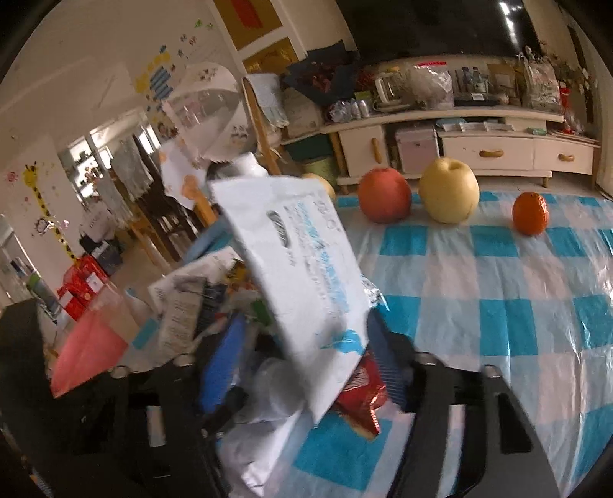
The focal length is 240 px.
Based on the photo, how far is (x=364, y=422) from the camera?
0.380 ft

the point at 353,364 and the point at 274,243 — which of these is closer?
the point at 274,243

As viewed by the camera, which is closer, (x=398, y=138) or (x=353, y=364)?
(x=353, y=364)

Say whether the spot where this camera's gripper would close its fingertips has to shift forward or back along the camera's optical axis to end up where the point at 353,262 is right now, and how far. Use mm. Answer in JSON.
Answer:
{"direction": "forward", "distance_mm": 30}

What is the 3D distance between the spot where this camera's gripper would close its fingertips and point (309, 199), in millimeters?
72

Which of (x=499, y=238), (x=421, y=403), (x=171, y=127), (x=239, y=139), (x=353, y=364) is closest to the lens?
(x=421, y=403)

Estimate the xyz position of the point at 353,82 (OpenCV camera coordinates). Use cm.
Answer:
(25.8, -97.8, 107.0)

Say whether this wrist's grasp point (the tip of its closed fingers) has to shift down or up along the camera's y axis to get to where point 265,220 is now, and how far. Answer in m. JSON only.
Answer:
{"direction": "up", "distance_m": 0.052}

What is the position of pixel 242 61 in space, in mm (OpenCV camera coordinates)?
(-487, -1416, 1255)

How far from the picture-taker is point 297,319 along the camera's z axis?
108mm

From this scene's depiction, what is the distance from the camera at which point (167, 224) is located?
1517mm

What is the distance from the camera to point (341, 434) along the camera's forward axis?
129 mm

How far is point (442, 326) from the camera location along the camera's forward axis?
0.546 feet

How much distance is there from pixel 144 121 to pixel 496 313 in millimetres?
5543

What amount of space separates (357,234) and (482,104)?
1.192 meters

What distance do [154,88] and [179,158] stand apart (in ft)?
5.291

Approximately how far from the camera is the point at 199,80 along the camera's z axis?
906 mm

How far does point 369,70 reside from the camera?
1057 millimetres

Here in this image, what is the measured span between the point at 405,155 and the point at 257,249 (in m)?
1.211

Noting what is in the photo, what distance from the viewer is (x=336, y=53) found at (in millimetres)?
1007

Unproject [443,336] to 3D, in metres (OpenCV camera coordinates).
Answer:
(0.108, 0.066, 0.160)

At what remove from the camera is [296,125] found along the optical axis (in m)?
1.360

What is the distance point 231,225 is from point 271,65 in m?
1.738

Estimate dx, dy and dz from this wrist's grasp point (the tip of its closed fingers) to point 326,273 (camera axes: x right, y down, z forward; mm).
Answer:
(9, -26, 2)

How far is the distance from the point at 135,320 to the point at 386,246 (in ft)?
1.480

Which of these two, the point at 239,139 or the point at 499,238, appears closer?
the point at 499,238

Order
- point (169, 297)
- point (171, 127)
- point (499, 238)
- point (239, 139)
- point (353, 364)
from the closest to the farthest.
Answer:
1. point (353, 364)
2. point (499, 238)
3. point (169, 297)
4. point (239, 139)
5. point (171, 127)
